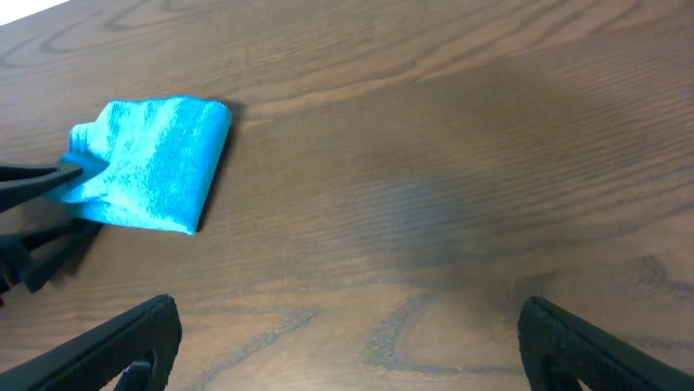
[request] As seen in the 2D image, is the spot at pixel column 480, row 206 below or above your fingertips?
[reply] above
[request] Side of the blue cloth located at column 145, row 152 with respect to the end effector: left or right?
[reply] left
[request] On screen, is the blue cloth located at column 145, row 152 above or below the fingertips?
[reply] above
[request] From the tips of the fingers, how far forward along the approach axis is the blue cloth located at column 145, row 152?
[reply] ~20.9 cm
